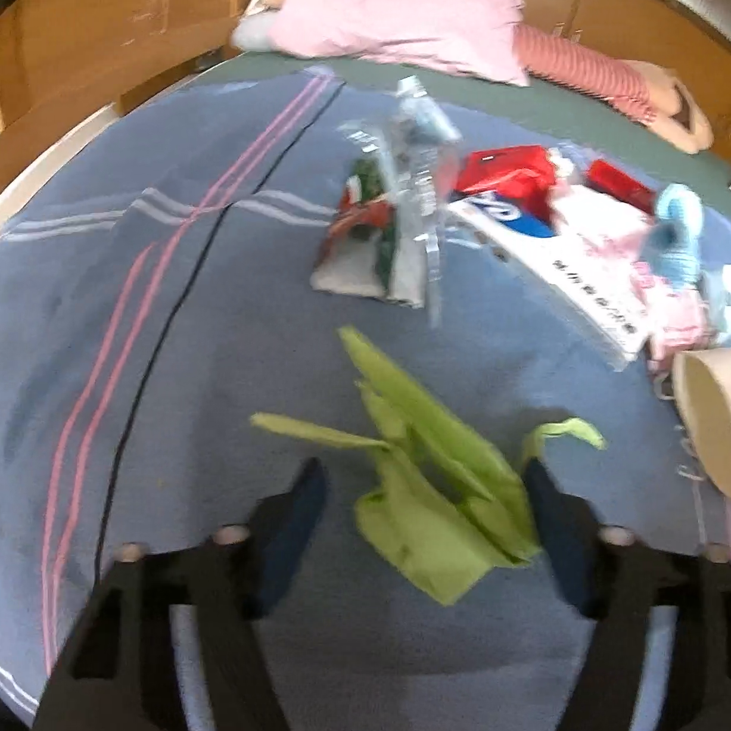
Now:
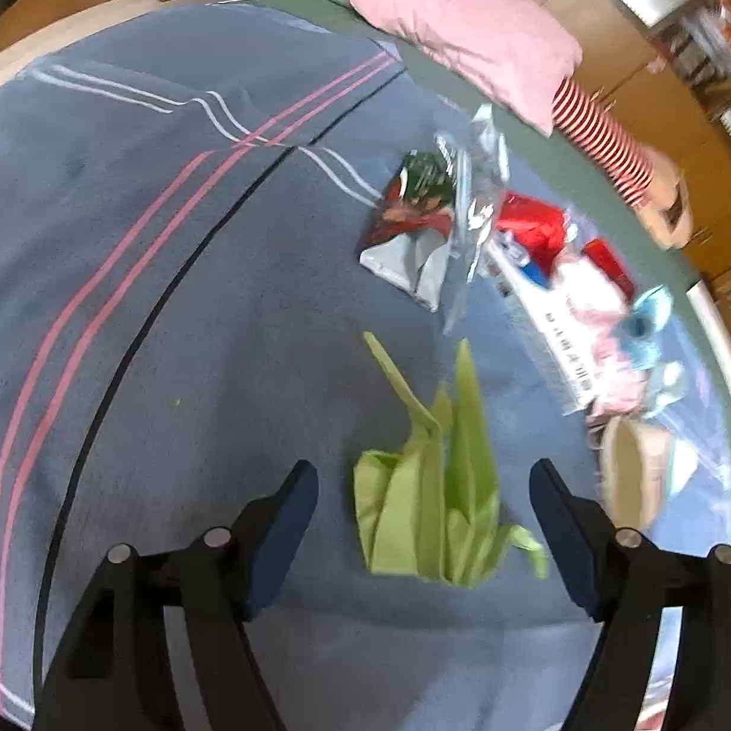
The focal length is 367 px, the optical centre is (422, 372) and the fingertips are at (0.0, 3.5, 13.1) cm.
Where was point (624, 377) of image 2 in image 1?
[678, 302]
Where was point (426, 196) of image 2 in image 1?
[378, 192]
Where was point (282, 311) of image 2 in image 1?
[249, 366]
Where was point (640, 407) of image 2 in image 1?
[707, 331]
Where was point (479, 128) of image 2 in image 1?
[403, 100]
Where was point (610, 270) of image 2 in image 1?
[620, 189]
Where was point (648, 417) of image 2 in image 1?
[722, 340]
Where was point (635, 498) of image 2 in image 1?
[730, 444]
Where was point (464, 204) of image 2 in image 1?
[392, 181]
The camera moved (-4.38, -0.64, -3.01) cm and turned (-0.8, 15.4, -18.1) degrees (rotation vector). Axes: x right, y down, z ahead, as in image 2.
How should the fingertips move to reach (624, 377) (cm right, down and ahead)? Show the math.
Same point in image 1: (678, 302)
Lens distortion: too large to triangulate
Estimated depth ~ 24.7 cm
Right of the camera ~ 15.3 cm
Down from the camera ~ 0.4 cm
From the fingertips = (right, down, depth) - fingertips = (15.3, 0.4, 24.7) - (0.0, 3.5, 13.1) = (15.3, -3.1, 11.6) cm
Between the fingers? no
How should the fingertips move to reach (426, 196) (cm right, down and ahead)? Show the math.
Same point in image 1: (378, 192)
Lens distortion: large, but it mostly cancels out here
Without the rotation = (378, 192) rotated by (0.8, -15.4, 18.1) degrees = (338, 156)
Disparity in x = 338 - 426 = -88 px
Pixels from centre = 338 - 422 = -84 px
Depth = (focal length * move right - pixels from centre * move ahead) / disparity = (367 * (-4.38) - (-84) * (-3.01)) / (-88) = (-1607.46 - 252.84) / (-88) = -1860.3 / (-88) = 21.1 cm
Right of the camera ~ 0.3 cm
Down from the camera ~ -11.0 cm
From the fingertips = (right, down, depth) - fingertips = (0.3, -11.0, 21.1) - (0.0, 3.5, 13.1) = (0.3, -14.5, 8.0) cm
Between the fingers? no
